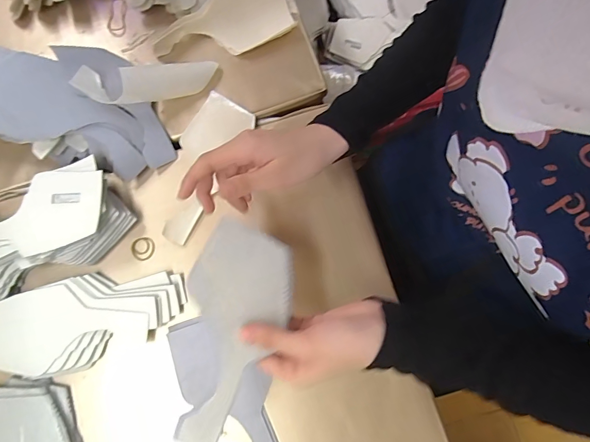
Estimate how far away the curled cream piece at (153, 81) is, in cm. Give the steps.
Opposite edges: (69, 82), (213, 78)
Physical span ≈ 17.2 cm
Apparent span = sqrt((213 - 69)^2 + (82 - 78)^2) = 144 px
Focal length ≈ 390 px
Distance = focal length * physical span / apparent span = 390 * 17.2 / 144 = 46.6 cm
